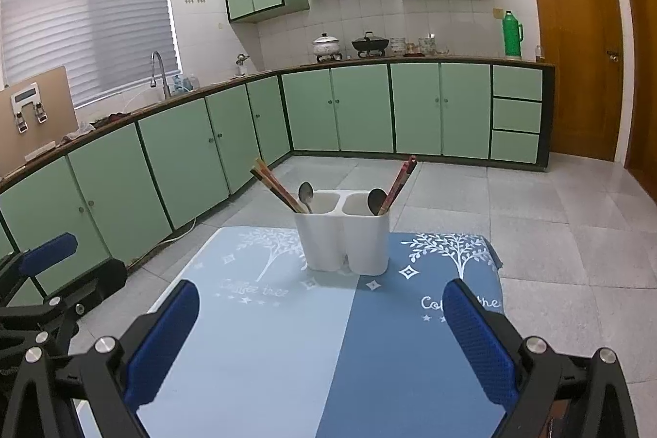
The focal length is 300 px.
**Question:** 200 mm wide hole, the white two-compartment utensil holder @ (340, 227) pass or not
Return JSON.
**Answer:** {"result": true}

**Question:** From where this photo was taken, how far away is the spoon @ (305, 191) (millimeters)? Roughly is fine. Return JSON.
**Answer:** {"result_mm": 492}

